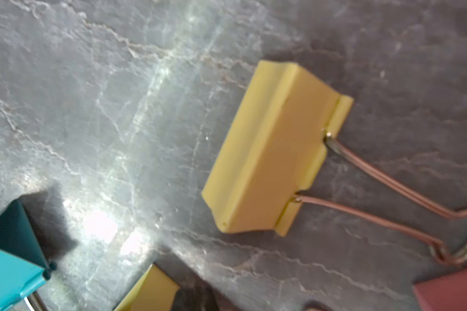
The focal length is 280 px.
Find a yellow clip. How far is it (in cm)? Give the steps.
Pixel: (271, 155)
Edges: (233, 233), (310, 73)
Apparent size = sqrt((310 - 233)**2 + (233 - 73)**2) = 178 px
Physical size ~ 5.2 cm
Distance from the camera = focal length * physical size / apparent size = 280 * 5.2 / 178 = 8.2 cm
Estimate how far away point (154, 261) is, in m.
0.118
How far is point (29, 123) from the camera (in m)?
0.113
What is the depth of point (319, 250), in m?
0.110
